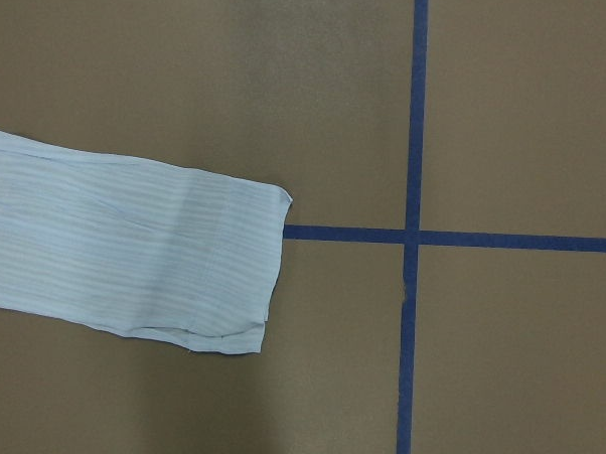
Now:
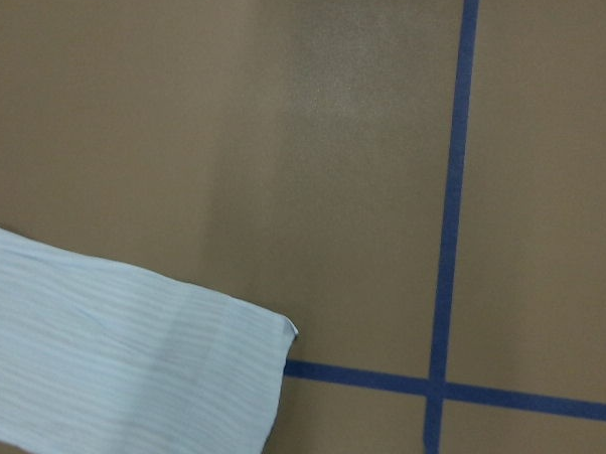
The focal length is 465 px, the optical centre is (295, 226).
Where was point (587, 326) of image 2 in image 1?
[535, 174]
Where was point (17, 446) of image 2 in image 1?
[60, 319]
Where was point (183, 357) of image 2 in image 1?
[195, 231]
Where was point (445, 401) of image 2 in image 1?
[420, 246]
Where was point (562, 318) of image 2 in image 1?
[514, 169]
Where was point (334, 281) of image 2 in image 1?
[319, 155]
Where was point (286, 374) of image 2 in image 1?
[285, 237]
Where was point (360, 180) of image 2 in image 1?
[335, 65]
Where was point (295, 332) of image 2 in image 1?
[290, 200]
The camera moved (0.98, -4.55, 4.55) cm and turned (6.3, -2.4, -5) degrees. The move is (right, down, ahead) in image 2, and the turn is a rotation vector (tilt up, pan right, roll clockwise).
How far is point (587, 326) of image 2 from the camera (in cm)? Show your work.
Match in image 1: (535, 174)
Lens distortion: small
With the camera's turn undone = (535, 174) rotated by (-6.3, 2.4, 5) degrees = (561, 247)
Parallax in y = 247 - 326 = -79 px
Pixels from centre = 247 - 226 = 21 px
Depth = (focal length * move down - pixels from centre * move ahead) / parallax = (465 * (-4.55) - 21 * 4.55) / (-79) = (-2115.75 - 95.55) / (-79) = -2211.3 / (-79) = 28.0 cm
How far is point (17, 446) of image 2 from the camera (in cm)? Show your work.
Match in image 1: (60, 319)
Lens distortion: small
With the camera's turn undone = (60, 319) rotated by (-6.3, 2.4, 5) degrees = (69, 351)
Parallax in y = 351 - 446 = -95 px
Pixels from centre = 351 - 226 = 125 px
Depth = (focal length * move down - pixels from centre * move ahead) / parallax = (465 * (-4.55) - 125 * 4.55) / (-95) = (-2115.75 - 568.75) / (-95) = -2684.5 / (-95) = 28.3 cm
